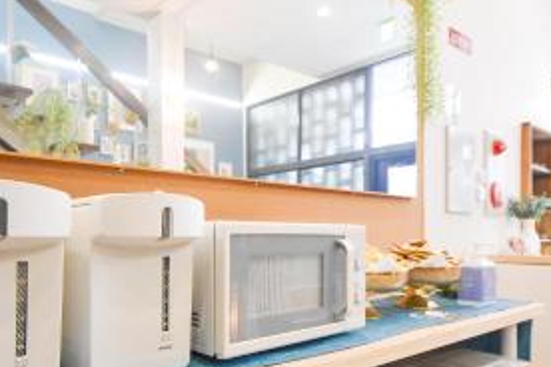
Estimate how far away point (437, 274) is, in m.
1.64
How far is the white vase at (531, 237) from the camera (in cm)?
286.3
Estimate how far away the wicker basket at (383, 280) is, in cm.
141.5
